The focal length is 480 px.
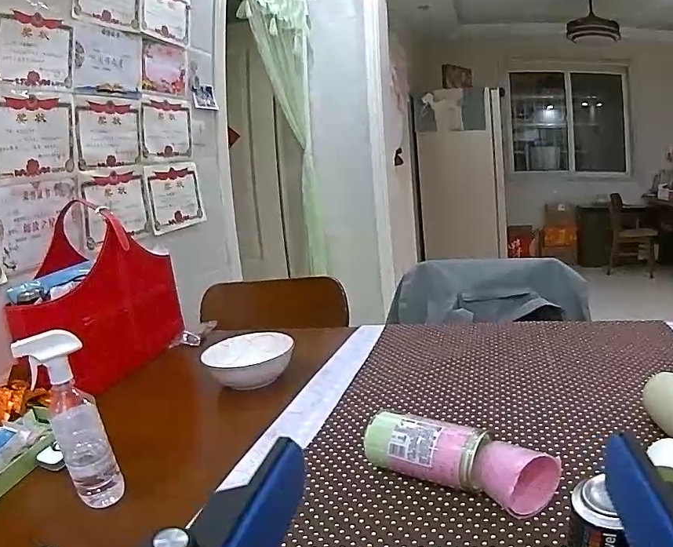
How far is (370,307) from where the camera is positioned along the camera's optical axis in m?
2.749

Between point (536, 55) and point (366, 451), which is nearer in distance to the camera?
point (366, 451)

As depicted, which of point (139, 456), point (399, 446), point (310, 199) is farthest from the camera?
point (310, 199)

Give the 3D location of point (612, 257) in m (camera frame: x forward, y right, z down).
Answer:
(4.098, 2.622, -0.194)

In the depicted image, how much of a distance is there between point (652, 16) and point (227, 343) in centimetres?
497.8

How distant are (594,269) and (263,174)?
10.978 ft

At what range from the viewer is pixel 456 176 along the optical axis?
156.81 inches

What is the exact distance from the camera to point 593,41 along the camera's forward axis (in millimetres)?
3381

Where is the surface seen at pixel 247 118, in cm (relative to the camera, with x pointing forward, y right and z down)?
(255.9, -51.9, -84.7)

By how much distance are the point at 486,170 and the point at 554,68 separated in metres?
1.903

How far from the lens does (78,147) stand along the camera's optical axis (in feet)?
3.486

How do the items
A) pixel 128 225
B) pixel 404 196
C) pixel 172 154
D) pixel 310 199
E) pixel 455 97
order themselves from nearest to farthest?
pixel 128 225 → pixel 172 154 → pixel 310 199 → pixel 404 196 → pixel 455 97

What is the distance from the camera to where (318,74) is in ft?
8.443

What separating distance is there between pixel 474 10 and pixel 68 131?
13.760ft

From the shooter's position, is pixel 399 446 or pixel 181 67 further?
pixel 181 67

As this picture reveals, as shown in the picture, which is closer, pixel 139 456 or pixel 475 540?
pixel 475 540

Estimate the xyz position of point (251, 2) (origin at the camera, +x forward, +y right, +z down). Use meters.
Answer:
(1.833, -0.425, -1.153)

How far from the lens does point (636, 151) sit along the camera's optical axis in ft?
14.511

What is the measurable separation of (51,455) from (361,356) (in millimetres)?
573

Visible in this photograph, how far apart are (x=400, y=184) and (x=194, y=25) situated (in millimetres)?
1932

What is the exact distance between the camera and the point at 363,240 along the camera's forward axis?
268.0 centimetres

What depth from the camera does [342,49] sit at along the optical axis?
2.528 metres

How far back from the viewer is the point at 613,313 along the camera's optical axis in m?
2.946
